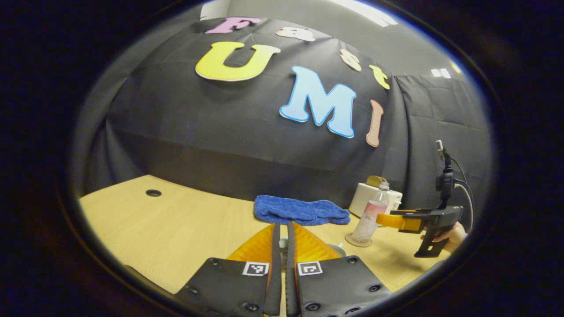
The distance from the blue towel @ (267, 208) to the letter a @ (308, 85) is 0.596 meters.
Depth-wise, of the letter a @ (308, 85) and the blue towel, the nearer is the blue towel.
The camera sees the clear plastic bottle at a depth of 0.287 meters.
